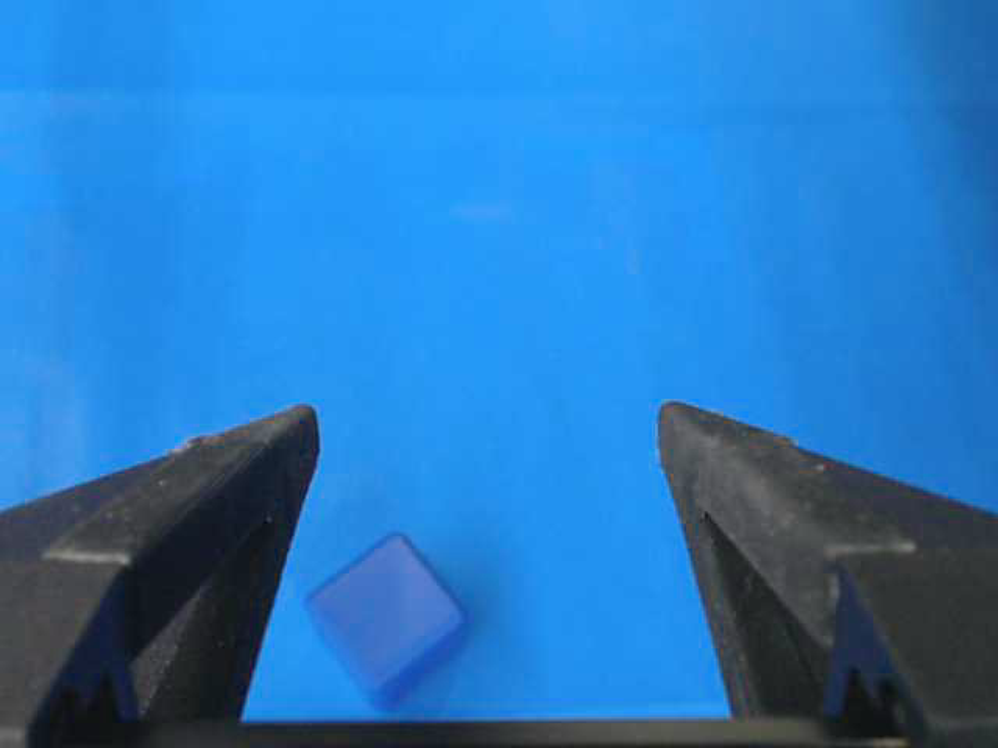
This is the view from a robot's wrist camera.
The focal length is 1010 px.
1. Give your best guess for how wide the block is. (Unit: meters) Number only.
0.04
2. How far from the camera would you say the block is, in meters? Number only.
0.33
